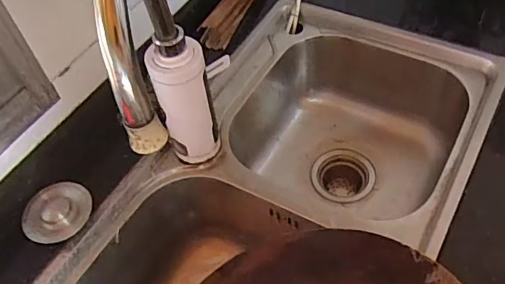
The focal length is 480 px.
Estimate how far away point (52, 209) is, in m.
0.595
